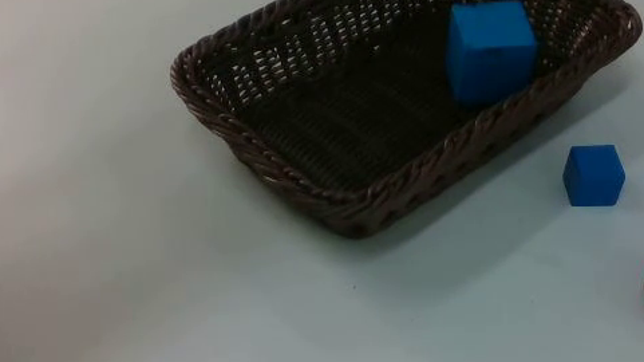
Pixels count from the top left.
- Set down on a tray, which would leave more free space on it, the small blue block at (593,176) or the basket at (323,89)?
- The small blue block.
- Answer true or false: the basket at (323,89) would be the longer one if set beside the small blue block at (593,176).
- True.
